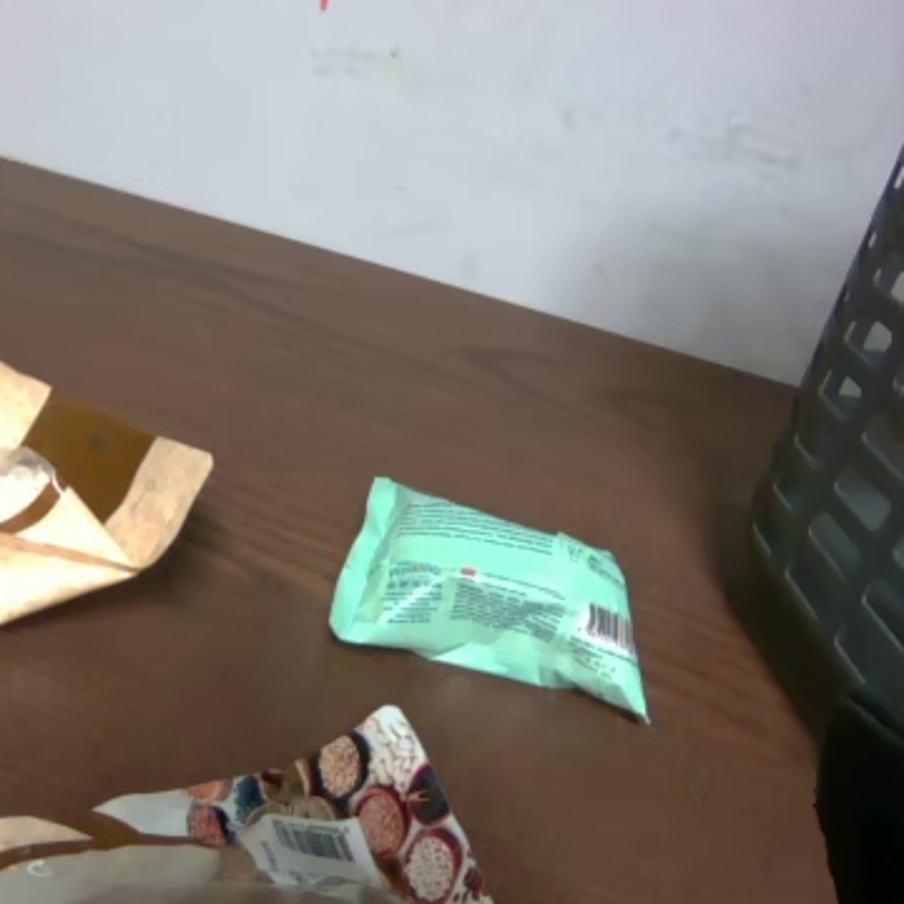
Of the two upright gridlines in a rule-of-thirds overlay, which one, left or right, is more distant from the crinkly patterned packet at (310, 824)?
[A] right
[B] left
A

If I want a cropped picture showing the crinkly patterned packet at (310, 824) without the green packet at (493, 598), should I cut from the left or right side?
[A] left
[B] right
B

